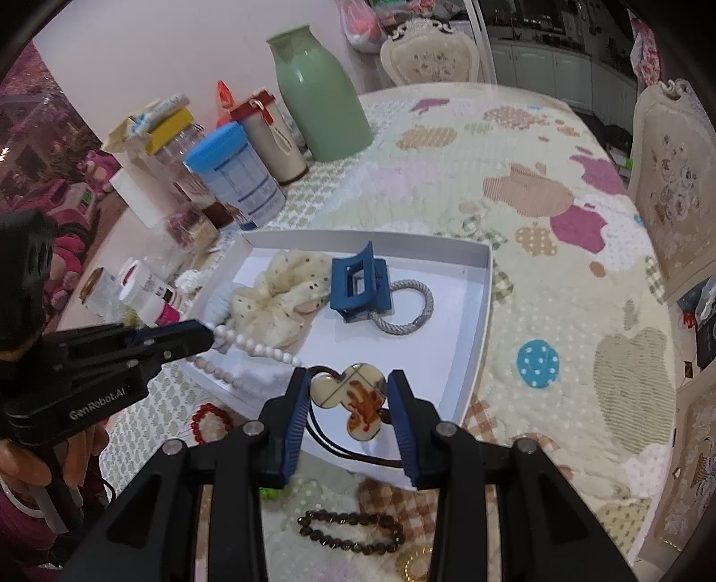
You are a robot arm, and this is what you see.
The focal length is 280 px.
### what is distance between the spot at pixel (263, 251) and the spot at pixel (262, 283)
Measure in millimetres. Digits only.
105

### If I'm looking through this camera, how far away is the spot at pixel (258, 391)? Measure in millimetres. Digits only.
258

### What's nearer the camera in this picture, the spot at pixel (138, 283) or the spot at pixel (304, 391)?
spot at pixel (304, 391)

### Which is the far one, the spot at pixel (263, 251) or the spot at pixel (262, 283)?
spot at pixel (263, 251)

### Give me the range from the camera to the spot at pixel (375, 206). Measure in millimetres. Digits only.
347

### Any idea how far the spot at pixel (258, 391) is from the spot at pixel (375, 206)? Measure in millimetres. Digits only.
268

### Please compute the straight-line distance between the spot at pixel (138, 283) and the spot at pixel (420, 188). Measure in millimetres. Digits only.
419

